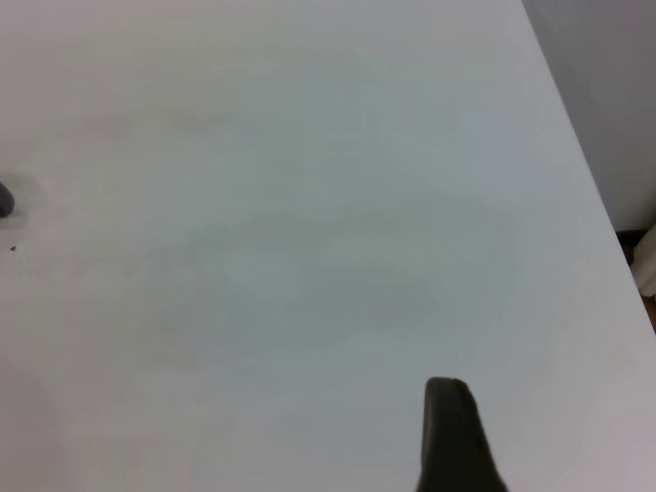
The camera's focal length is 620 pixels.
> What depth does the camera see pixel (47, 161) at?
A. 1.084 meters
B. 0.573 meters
B
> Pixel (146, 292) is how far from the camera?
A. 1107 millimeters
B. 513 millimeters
B
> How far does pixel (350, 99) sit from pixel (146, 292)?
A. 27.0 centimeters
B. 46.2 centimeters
A
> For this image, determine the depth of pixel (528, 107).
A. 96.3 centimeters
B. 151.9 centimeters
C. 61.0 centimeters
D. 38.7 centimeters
C
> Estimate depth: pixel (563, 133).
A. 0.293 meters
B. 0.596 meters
B
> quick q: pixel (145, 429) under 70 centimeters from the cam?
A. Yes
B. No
A
